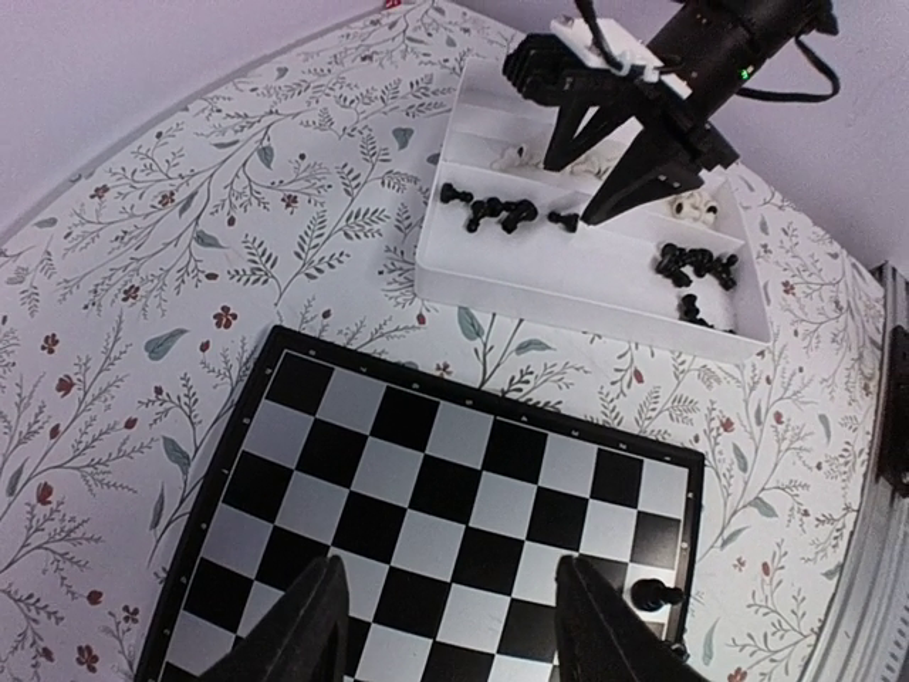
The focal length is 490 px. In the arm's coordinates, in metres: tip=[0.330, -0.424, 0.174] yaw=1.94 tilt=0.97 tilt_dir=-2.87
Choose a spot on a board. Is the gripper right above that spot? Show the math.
Board: at (449, 490)
Spot straight below the gripper: (409, 581)
Offset right in the picture ≈ 0.020 m
Offset up in the picture ≈ 0.048 m
Picture right, in the arm's axes = (cos(yaw), sin(yaw)) = (cos(1.94), sin(1.94)) = (-0.361, 0.933)
Picture up, in the arm's axes = (-sin(yaw), cos(yaw)) = (-0.933, -0.361)
Move = offset right × picture right + offset up × picture up = 0.020 × (-0.361, 0.933) + 0.048 × (-0.933, -0.361) = (-0.052, 0.001) m
Target = tip + move = (0.330, -0.424) + (-0.052, 0.001) = (0.278, -0.423) m
Length of the move = √((-0.052)² + 0.001²) = 0.052 m
Lined up (within 0.02 m)? 0.052 ≥ 0.02, so no
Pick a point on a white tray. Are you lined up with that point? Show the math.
White tray: at (588, 280)
Spot straight below the gripper: (409, 581)
Offset right in the picture ≈ 0.124 m
Offset up in the picture ≈ 0.202 m
Picture right, in the arm's axes = (cos(yaw), sin(yaw)) = (cos(1.94), sin(1.94)) = (-0.361, 0.933)
Picture up, in the arm's axes = (-sin(yaw), cos(yaw)) = (-0.933, -0.361)
Move = offset right × picture right + offset up × picture up = 0.124 × (-0.361, 0.933) + 0.202 × (-0.933, -0.361) = (-0.233, 0.043) m
Target = tip + move = (0.330, -0.424) + (-0.233, 0.043) = (0.097, -0.381) m
Length of the move = √((-0.233)² + 0.043²) = 0.237 m
Lined up (within 0.02 m)? 0.237 ≥ 0.02, so no
